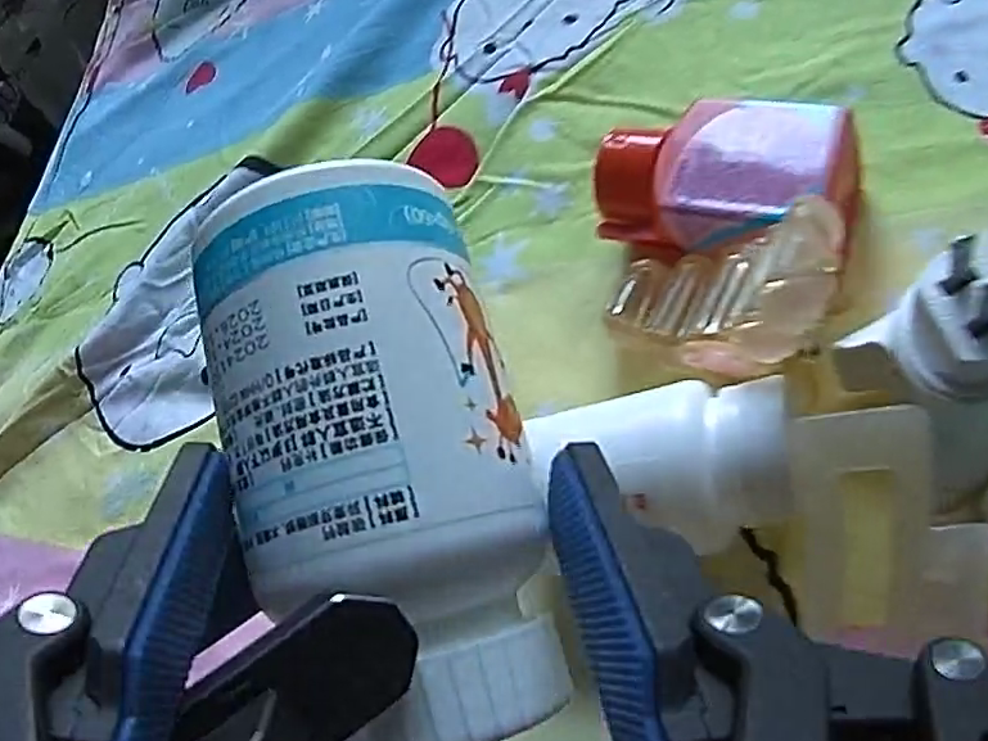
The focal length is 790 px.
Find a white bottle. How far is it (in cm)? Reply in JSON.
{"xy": [368, 419], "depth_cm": 11.1}
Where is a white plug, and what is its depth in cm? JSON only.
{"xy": [960, 348], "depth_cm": 13.7}
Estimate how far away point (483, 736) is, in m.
0.097
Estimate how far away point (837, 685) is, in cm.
6.8
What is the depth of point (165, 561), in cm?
8.8
